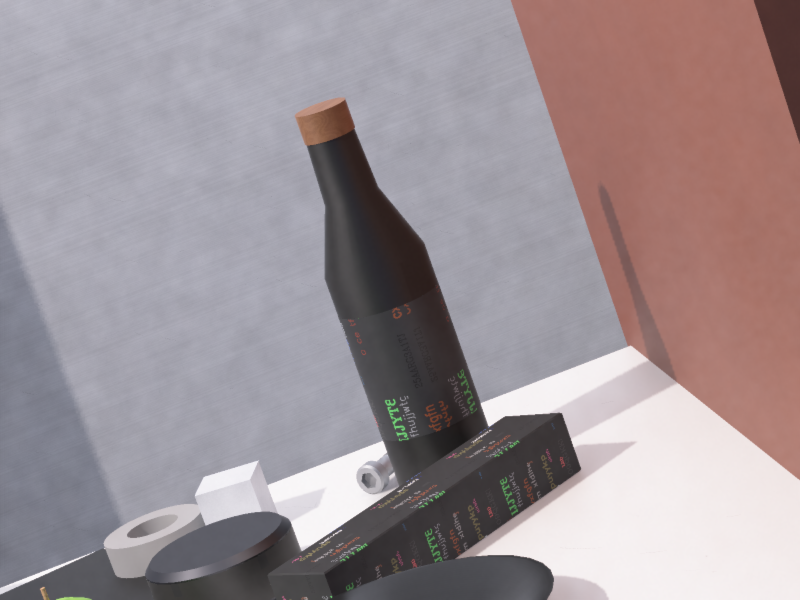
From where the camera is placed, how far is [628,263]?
6.242 ft

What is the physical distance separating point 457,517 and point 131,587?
24.2 centimetres

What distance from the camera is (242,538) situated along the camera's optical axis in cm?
175.9

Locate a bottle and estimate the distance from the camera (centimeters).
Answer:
(388,303), 179.7 centimeters

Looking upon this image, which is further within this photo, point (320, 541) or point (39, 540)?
point (39, 540)

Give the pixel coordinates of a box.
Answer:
(437, 509)

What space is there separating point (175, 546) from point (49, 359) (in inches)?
91.78

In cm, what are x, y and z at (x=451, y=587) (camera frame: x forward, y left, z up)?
(163.0, -2.6, -14.5)

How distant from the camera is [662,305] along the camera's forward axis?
6.054 feet

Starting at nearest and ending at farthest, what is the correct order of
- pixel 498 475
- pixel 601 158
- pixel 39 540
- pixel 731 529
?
1. pixel 731 529
2. pixel 498 475
3. pixel 601 158
4. pixel 39 540

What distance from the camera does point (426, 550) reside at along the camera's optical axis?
1.702m

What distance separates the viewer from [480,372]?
4.209 metres

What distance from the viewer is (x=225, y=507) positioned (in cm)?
187.7

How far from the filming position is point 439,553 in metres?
1.709

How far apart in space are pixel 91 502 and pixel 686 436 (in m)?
2.423

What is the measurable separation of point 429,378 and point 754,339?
9.55 inches

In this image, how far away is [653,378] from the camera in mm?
1916

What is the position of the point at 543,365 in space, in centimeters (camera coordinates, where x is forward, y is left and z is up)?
(422.4, -18.8, -8.6)

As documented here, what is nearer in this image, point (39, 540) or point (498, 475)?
point (498, 475)
